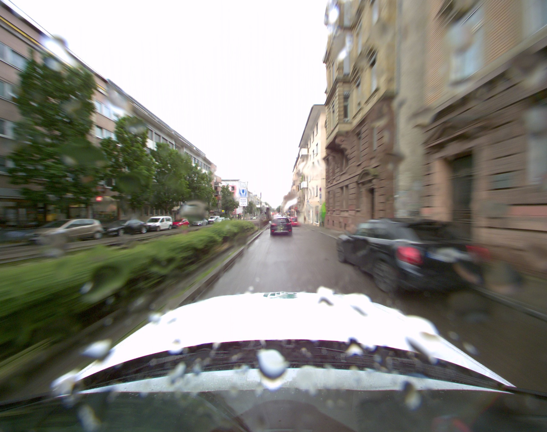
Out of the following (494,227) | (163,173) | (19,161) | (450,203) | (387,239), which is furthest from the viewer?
(163,173)

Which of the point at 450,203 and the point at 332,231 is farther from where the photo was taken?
the point at 332,231

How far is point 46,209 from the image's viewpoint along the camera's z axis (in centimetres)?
1870

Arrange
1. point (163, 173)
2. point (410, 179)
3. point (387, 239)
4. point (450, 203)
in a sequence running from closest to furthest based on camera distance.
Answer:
point (387, 239)
point (450, 203)
point (410, 179)
point (163, 173)

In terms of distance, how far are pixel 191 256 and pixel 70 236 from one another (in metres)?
14.0

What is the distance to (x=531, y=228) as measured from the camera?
14.6 feet

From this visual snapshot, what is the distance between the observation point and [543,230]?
4294 mm

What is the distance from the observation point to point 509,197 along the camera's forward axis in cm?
499

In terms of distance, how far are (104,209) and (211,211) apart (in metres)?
38.4

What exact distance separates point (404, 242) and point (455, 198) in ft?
15.9

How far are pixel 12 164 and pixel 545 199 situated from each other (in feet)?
95.0

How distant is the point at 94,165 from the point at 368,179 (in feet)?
71.5

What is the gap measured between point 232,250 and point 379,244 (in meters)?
5.39

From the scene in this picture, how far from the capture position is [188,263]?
17.6 feet

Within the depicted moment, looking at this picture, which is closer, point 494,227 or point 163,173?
point 494,227

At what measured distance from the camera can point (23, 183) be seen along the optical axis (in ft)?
48.4

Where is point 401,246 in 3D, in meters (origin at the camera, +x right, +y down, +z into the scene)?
(2.22, 0.55, 3.65)

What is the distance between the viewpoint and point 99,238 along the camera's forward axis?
15.7 meters

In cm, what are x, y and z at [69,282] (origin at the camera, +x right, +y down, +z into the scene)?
(-226, 73, 222)

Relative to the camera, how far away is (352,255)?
5560 millimetres

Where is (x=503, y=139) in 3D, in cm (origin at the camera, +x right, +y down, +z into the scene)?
(568, -186, 514)

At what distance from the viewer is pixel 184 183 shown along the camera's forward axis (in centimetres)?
3214

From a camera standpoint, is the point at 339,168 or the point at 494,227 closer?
the point at 494,227
